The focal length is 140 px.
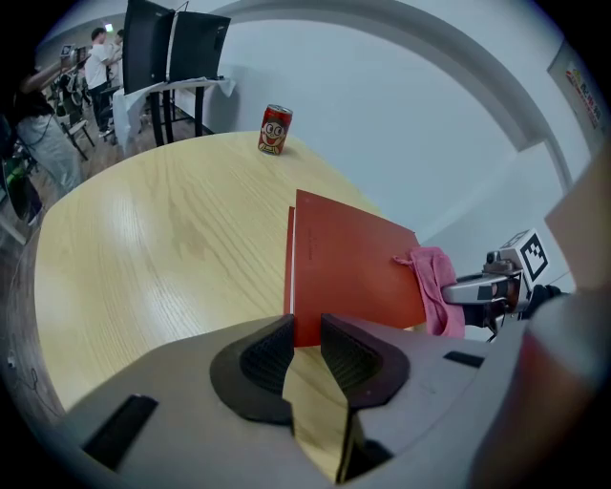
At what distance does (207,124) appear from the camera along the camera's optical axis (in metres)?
1.294

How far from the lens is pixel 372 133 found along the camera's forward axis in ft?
2.065

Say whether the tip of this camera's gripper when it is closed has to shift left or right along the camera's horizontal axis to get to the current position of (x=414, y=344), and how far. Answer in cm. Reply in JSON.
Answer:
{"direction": "right", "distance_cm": 4.1}

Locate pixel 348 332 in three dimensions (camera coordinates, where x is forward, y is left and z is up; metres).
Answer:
(0.074, -0.025, -0.052)

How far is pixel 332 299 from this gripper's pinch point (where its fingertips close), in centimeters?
1.8

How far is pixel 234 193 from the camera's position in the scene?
177mm

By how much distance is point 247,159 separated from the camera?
0.226 meters

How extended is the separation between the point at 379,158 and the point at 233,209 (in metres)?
0.842

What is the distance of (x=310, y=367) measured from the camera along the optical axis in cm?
10.8

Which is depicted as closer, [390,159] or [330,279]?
[330,279]

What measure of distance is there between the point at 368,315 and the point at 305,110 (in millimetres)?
1119

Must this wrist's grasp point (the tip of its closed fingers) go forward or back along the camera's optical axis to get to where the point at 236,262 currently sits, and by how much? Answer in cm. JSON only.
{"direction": "forward", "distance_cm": 2.5}

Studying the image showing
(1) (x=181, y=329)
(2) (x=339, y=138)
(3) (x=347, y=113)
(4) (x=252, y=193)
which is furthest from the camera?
(2) (x=339, y=138)

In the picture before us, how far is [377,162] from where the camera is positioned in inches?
27.82

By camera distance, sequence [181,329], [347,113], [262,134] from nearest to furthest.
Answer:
[181,329]
[262,134]
[347,113]

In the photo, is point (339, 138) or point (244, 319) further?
point (339, 138)

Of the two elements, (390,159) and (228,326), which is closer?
(228,326)

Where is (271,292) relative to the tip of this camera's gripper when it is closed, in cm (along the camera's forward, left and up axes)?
(2.3, 4.1, 0.5)

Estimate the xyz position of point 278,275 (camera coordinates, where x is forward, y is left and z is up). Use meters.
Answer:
(0.145, 0.029, -0.033)

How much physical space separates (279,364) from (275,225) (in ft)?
0.467

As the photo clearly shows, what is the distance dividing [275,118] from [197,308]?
0.964 feet

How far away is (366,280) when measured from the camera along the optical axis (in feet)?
0.446

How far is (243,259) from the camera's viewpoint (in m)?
0.140

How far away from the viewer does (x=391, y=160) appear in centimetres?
65.5

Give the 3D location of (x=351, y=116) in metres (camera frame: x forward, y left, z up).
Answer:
(0.633, -0.255, 0.708)

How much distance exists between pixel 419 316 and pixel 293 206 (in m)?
0.225

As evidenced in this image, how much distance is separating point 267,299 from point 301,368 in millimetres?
71
